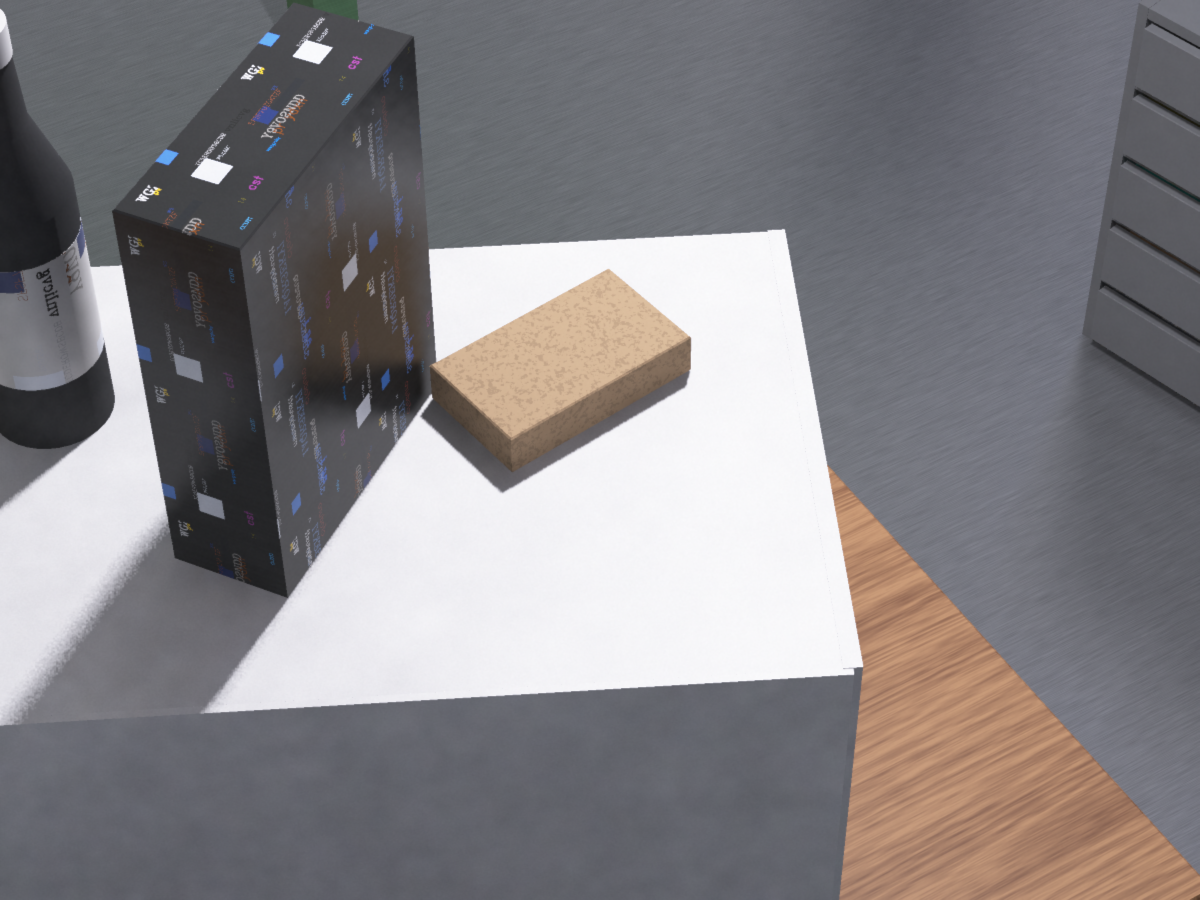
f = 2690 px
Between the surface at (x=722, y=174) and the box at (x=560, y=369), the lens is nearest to the box at (x=560, y=369).
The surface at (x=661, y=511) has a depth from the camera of 4 ft.
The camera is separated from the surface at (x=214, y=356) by 4 ft.
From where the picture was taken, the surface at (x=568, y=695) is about 4 ft away.
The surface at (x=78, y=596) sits 4 ft from the camera.
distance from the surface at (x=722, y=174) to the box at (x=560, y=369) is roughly 6 ft
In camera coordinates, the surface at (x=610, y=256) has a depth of 5 ft.
